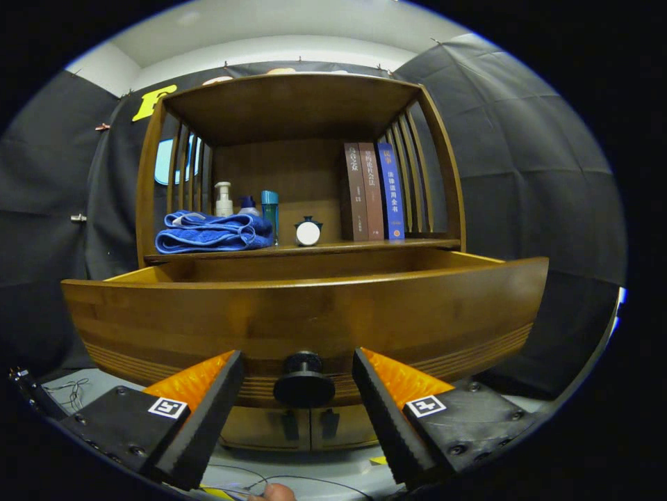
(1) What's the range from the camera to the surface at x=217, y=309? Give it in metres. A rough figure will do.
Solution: Roughly 0.13 metres.
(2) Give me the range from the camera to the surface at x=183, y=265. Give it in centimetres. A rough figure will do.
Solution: Roughly 32 centimetres.
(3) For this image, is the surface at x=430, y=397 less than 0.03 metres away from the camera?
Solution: No.
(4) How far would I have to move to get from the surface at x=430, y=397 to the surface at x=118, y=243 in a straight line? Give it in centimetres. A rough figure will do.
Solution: Roughly 132 centimetres.
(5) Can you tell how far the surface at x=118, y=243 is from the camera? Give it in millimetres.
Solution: Roughly 763 millimetres.
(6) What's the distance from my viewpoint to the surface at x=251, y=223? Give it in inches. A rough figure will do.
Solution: Roughly 12 inches.
